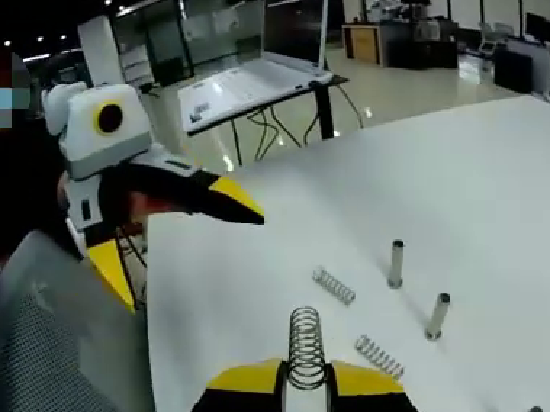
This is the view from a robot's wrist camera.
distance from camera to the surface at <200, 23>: 5.2 meters.
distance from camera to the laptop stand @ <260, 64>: 0.7 meters.
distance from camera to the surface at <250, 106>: 0.5 meters.
